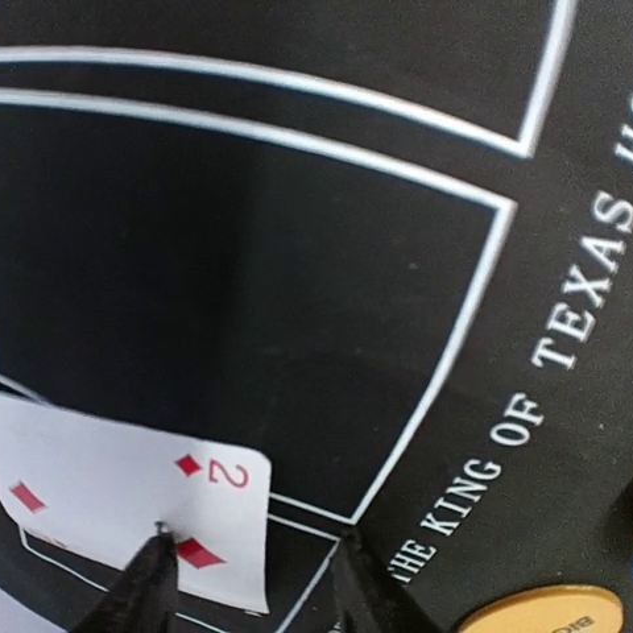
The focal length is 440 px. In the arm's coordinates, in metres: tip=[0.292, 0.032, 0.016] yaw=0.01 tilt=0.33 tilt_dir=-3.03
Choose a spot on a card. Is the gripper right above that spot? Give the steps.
Card: pixel (87, 482)
Going straight down, the gripper lands at: (261, 548)
Error right in the picture ≈ -0.046 m
Error up in the picture ≈ 0.006 m
Picture right, in the arm's axes = (cos(yaw), sin(yaw)) = (cos(0.01), sin(0.01)) = (1.000, 0.010)
Picture up, in the arm's axes = (-sin(yaw), cos(yaw)) = (-0.010, 1.000)
Move = error right × picture right + error up × picture up = -0.046 × (1.000, 0.010) + 0.006 × (-0.010, 1.000) = (-0.046, 0.006) m
Goal = tip + move = (0.292, 0.032) + (-0.046, 0.006) = (0.246, 0.038) m
Length of the move = √((-0.046)² + 0.006²) = 0.046 m
Lined up (within 0.02 m)? 0.046 ≥ 0.02, so no
